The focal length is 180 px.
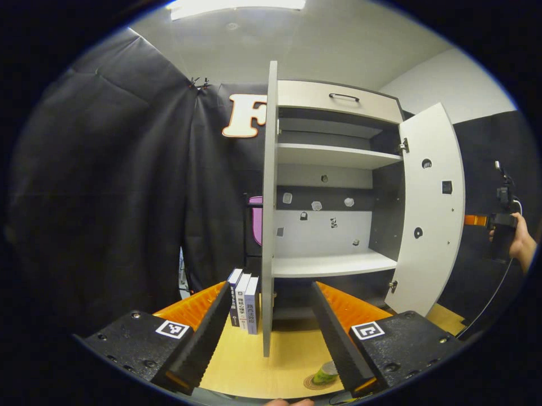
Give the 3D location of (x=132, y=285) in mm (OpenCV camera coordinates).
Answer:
(-461, 309, 407)

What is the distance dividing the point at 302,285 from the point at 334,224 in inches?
14.15

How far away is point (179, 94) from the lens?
0.651 meters

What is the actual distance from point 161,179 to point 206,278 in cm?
61.9

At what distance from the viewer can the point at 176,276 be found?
672 mm

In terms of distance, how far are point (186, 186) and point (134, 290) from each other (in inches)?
22.58

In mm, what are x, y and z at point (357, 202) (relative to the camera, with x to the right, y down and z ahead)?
(399, -6, 770)

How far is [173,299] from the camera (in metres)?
0.613

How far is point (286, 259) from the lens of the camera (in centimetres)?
68.0

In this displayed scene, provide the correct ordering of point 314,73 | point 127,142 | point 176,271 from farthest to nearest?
1. point 314,73
2. point 176,271
3. point 127,142

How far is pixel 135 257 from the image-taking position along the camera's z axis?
0.449 meters

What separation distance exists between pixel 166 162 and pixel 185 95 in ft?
1.483

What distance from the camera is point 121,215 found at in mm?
411

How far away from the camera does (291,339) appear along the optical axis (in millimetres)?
497

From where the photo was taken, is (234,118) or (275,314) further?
(234,118)

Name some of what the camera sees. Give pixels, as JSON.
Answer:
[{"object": "coaster", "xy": [308, 383]}]

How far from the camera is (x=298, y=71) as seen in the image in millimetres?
1550

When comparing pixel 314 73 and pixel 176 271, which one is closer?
pixel 176 271
